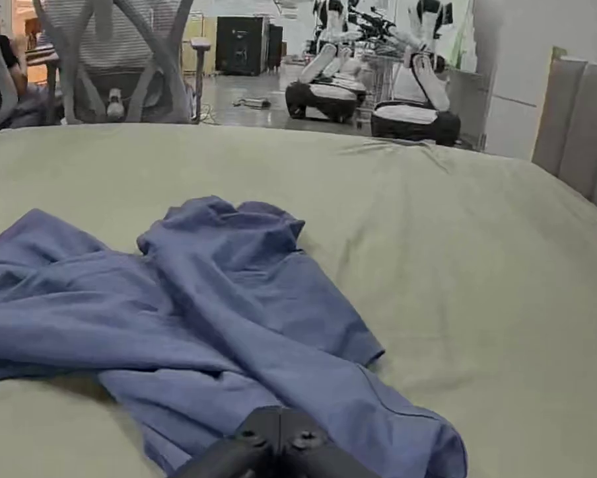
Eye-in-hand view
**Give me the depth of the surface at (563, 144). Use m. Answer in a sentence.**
The depth is 0.853m.

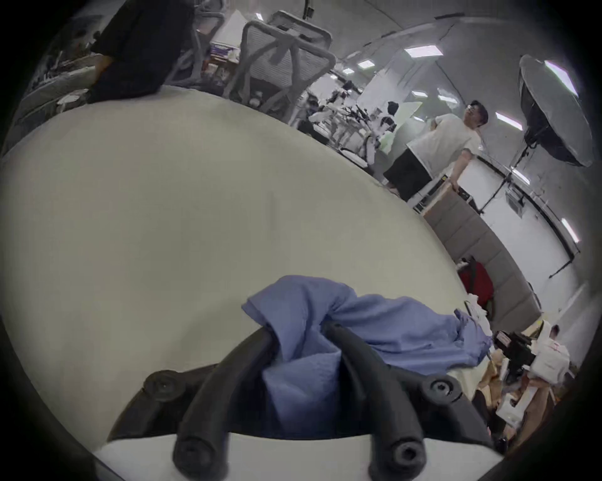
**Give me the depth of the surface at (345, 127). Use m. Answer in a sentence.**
The depth is 3.173m.

